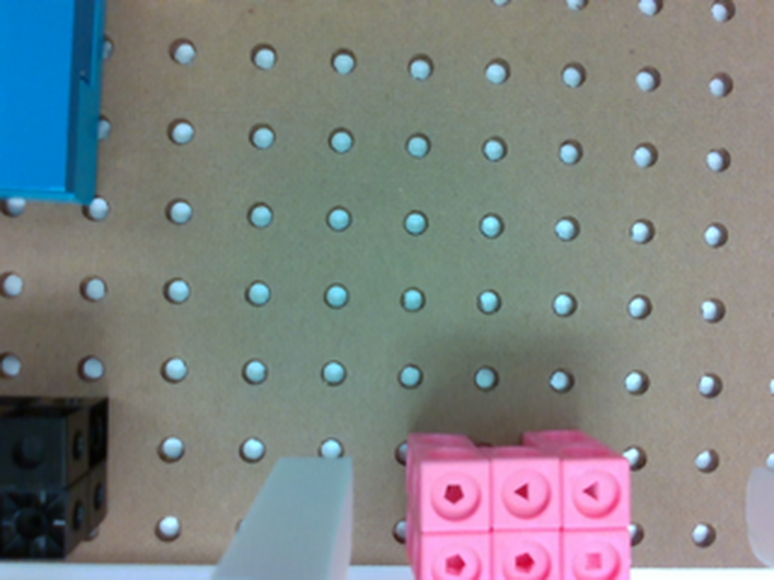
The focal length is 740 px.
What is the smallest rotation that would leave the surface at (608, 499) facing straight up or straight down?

20°

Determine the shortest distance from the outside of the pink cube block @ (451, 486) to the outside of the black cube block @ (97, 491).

92 millimetres

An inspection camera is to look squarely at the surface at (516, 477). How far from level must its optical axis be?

79°

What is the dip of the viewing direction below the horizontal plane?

85°

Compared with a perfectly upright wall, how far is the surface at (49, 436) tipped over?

79°

